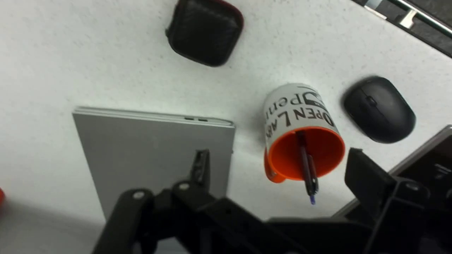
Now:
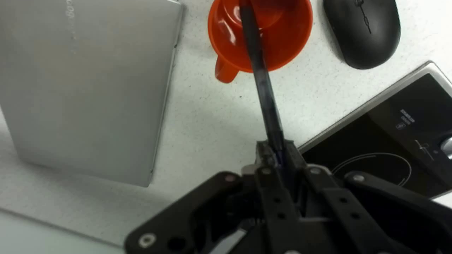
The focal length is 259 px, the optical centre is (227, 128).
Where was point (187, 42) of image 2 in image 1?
[239, 145]
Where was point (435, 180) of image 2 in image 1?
out of view
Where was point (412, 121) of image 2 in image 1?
[449, 171]
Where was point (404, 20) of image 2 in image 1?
[415, 103]
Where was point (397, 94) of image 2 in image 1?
[428, 153]
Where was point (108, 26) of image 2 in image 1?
[181, 148]
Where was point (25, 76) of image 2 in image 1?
[121, 187]
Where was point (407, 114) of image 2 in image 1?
[442, 166]
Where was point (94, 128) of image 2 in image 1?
hidden
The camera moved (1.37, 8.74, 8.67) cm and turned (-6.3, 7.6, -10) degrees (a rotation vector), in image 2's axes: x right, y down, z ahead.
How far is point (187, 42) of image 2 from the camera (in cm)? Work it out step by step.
Same point in image 1: (239, 145)
Lens distortion: small
Corrected for the turn = (239, 145) rotated by (6.3, -7.6, 10) degrees = (204, 115)
Disparity in y = 115 - 42 = 73 px
Pixels from centre = 115 - 128 = -13 px
Depth = (focal length * move down - pixels from centre * move ahead) / disparity = (259 * 8.74 - (-13) * 8.67) / 73 = (2263.66 - (-112.71)) / 73 = 2376.37 / 73 = 32.6 cm
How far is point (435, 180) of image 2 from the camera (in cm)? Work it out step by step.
Same point in image 1: out of view, so can't triangulate
Depth: about 45.9 cm
